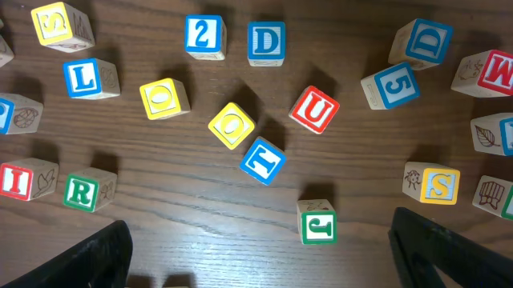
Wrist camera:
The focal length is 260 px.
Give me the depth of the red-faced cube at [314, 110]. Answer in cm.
About 21.3 centimetres from the camera.

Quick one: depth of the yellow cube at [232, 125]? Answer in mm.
Approximately 217 millimetres.

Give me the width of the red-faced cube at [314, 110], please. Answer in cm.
Just about 3.2 centimetres.

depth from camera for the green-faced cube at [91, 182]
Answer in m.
It's about 0.229 metres away.

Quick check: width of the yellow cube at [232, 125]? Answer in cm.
The yellow cube at [232, 125]: about 2.9 centimetres.

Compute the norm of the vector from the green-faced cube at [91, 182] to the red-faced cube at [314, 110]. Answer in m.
I'd say 0.204 metres.

